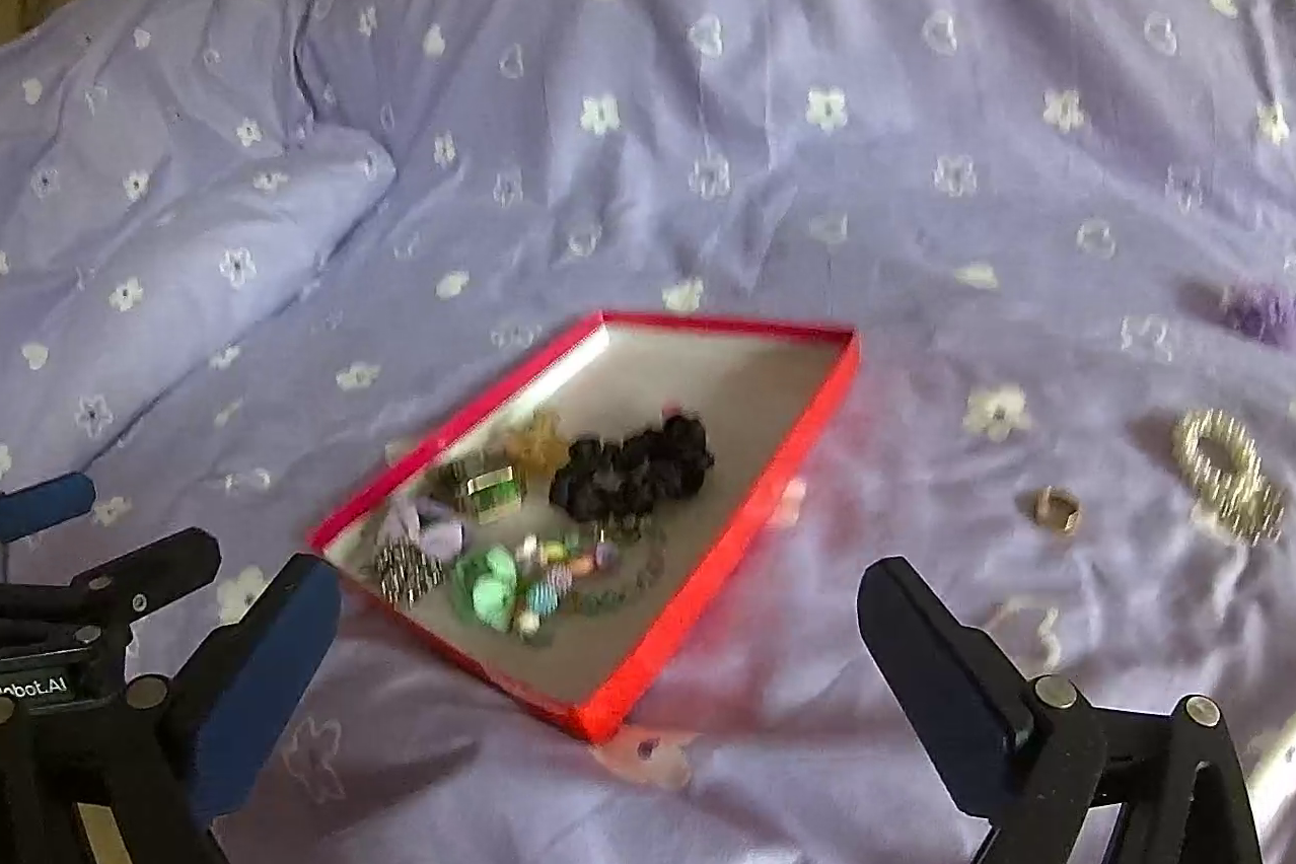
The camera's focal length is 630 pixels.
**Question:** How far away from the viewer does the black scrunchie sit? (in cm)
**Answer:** 32.6 cm.

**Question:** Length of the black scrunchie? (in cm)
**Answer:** 8.4 cm.

